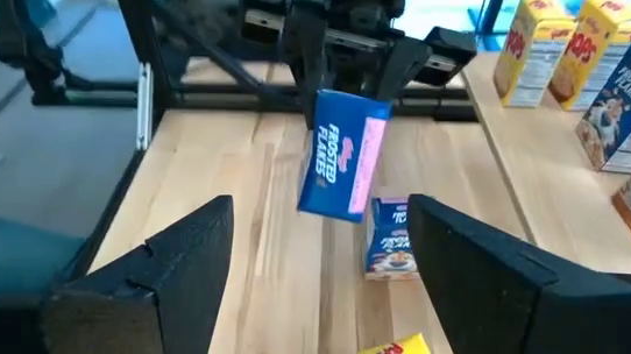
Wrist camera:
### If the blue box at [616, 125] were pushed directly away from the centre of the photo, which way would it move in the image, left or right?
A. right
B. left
A.

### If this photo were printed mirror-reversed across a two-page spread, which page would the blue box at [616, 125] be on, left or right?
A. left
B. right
A.

